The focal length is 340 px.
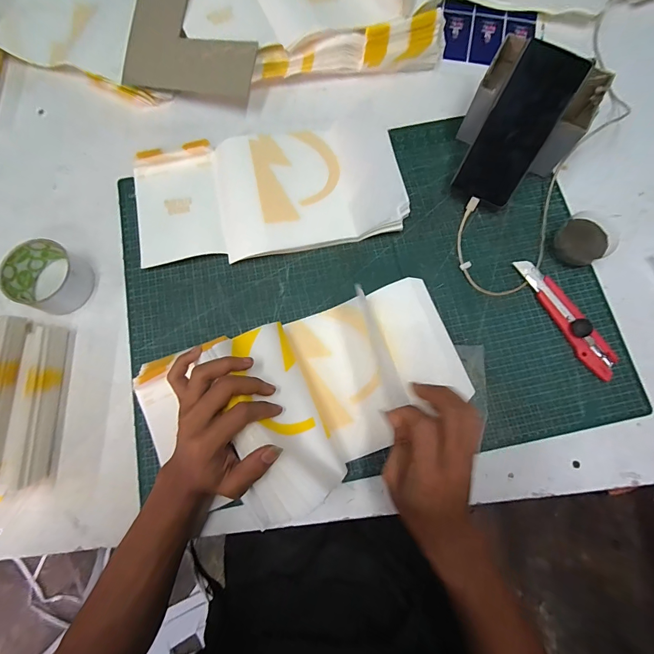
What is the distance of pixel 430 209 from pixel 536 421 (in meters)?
0.295

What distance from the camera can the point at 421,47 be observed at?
486mm

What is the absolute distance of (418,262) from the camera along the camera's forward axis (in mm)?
443

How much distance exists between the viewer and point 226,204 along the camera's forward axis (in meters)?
0.453

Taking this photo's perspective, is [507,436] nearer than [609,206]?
Yes

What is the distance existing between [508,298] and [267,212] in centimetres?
32.6

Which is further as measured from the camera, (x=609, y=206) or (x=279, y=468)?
(x=609, y=206)

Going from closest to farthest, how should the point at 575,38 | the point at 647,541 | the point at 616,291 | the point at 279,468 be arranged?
the point at 279,468 → the point at 616,291 → the point at 575,38 → the point at 647,541

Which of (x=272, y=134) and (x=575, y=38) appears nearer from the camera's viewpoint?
(x=272, y=134)

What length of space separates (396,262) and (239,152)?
257 mm

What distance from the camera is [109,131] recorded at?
19.33 inches

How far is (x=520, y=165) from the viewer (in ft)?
1.381

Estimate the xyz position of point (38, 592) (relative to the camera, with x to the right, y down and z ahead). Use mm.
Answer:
(-840, 773, 993)

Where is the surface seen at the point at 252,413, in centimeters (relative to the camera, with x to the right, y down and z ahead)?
(-6.5, 7.6, 30.0)

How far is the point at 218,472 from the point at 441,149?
499mm

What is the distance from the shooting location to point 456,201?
46.2cm

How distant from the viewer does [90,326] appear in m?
0.433

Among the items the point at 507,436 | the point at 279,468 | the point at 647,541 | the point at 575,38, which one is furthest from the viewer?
the point at 647,541

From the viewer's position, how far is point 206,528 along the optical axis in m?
0.380

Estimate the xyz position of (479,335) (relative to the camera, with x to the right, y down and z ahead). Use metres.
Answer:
(0.188, 0.010, 0.421)

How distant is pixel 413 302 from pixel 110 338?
1.233ft

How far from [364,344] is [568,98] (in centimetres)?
35.8

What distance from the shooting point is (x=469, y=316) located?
42.6cm
